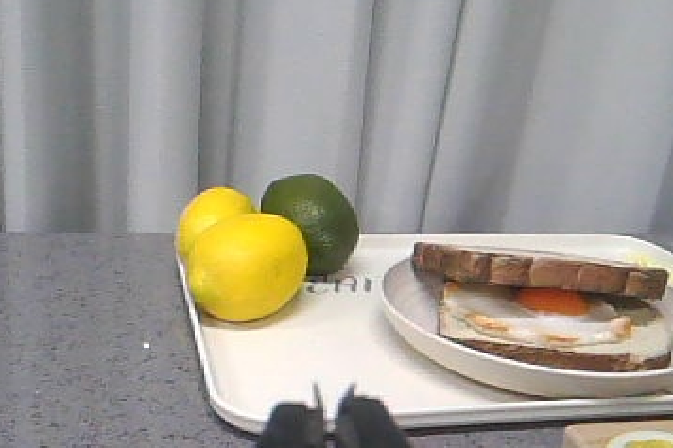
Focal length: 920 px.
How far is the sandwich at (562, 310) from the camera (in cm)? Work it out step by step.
Actual size ≈ 13.5 cm
Opposite edges: (440, 297), (665, 322)
Size in the image = √((665 − 440)² + (322 − 297)²) = 226 px
Depth = focal length × actual size / size in the image = 920 × 13.5 / 226 = 55.0 cm
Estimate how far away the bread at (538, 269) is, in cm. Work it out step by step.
Actual size ≈ 15.2 cm
Opposite edges: (412, 258), (666, 282)
Size in the image = √((666 − 412)² + (282 − 258)²) = 255 px
Depth = focal length × actual size / size in the image = 920 × 15.2 / 255 = 54.8 cm
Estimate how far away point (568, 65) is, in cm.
80.5
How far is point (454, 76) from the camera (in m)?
0.742
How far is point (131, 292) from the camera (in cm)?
60.1
